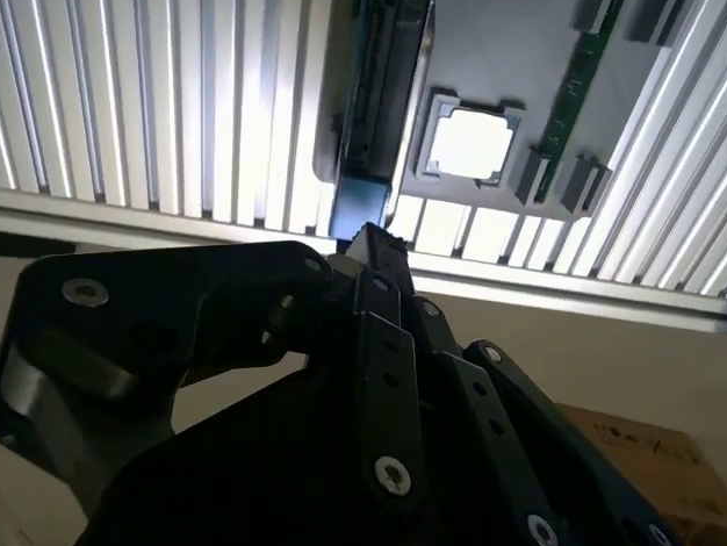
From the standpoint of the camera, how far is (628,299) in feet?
1.31

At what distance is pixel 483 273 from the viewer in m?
0.38

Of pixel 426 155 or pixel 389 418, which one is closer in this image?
pixel 389 418

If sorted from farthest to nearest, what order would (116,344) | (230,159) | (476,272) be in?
(476,272), (230,159), (116,344)

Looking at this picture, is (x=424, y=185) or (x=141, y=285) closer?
(x=141, y=285)

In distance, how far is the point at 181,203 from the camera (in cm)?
35.2

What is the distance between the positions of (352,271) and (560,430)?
0.217 ft

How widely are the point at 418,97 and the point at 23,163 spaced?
12.58 inches

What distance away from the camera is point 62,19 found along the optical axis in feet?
0.92

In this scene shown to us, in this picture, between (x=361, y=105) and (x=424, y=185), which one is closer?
(x=361, y=105)

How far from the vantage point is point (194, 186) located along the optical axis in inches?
13.43

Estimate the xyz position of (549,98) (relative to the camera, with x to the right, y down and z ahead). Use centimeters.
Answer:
(12.1, -11.4, 29.8)

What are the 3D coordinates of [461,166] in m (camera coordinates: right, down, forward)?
(0.066, -0.071, 0.310)

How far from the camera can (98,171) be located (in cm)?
34.0

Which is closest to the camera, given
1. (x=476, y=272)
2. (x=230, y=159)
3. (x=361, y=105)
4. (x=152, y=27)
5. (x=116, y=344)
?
(x=116, y=344)

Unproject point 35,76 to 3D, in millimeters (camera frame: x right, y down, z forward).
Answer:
(-217, -130, 299)

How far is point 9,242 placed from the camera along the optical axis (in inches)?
15.23

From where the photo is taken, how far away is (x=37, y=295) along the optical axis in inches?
2.71

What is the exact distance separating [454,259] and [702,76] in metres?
0.20

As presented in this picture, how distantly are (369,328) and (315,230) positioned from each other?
0.27m

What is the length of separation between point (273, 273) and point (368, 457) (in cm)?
4.9

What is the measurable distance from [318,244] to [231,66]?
14.1cm

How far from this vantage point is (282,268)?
0.345ft
